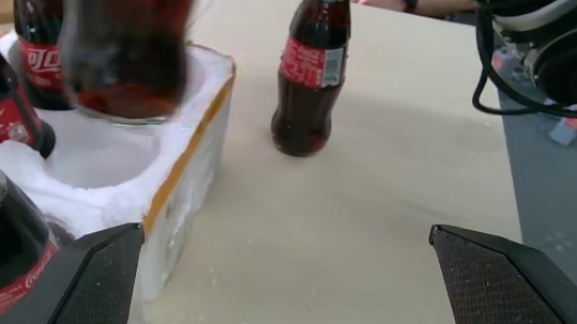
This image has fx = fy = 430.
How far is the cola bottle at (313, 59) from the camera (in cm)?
34.0
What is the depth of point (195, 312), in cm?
27.8
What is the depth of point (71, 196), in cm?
21.3
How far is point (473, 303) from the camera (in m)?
0.085
